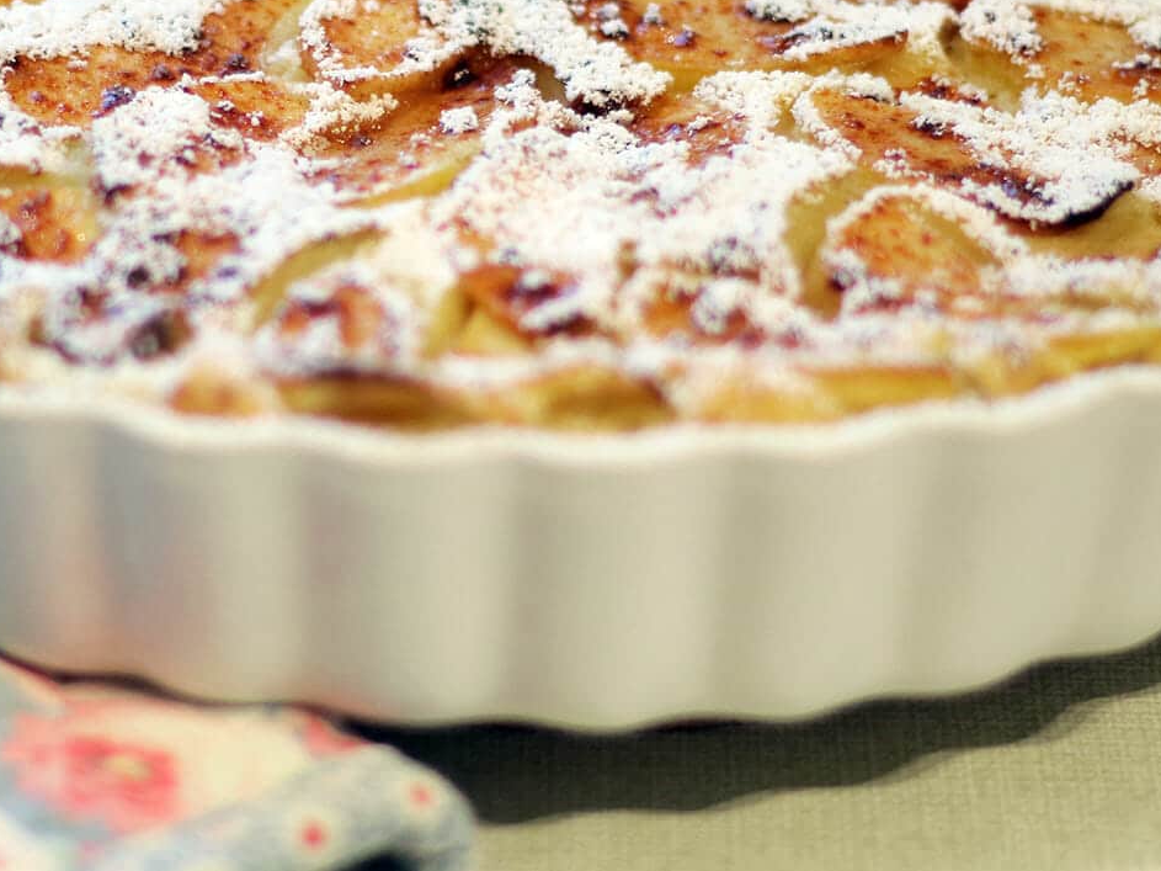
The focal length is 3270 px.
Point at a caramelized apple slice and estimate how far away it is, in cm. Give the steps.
Pixel: (720, 26)
Opposite edges: (573, 1), (898, 53)
Size in pixels = √((898 − 573)² + (53 − 1)²) = 329 px
Actual size ≈ 4.3 cm
Depth = focal length × actual size / size in pixels = 3270 × 4.3 / 329 = 42.7 cm
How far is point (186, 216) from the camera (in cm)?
37.3
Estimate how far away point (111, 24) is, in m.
0.42
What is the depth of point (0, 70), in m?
0.41
